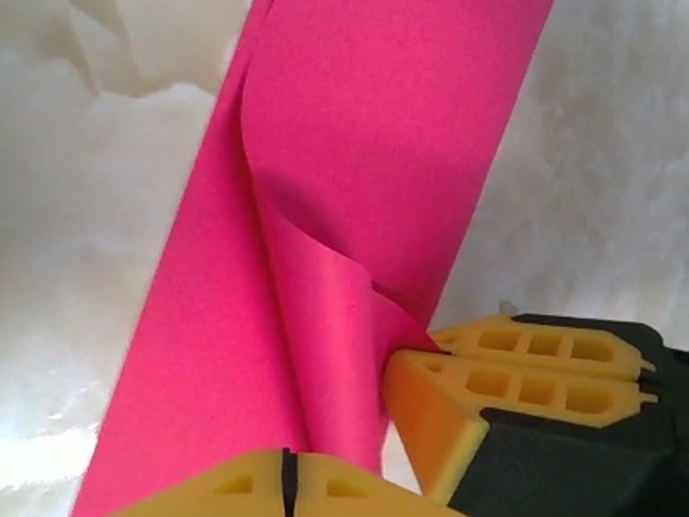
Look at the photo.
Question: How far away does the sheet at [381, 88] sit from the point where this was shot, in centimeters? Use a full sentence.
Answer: The estimated depth of the sheet at [381, 88] from the camera is 16.7cm.

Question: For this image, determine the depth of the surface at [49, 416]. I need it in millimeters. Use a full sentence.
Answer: The camera sees the surface at [49, 416] at a depth of 119mm.

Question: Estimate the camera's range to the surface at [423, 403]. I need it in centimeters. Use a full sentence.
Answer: The depth of the surface at [423, 403] is 17.3cm.

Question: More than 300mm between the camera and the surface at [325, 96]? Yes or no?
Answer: No

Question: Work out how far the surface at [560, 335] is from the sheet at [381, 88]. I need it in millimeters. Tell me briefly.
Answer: Straight-line distance, the surface at [560, 335] to the sheet at [381, 88]: 82mm.

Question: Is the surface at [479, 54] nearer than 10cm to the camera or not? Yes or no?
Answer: No

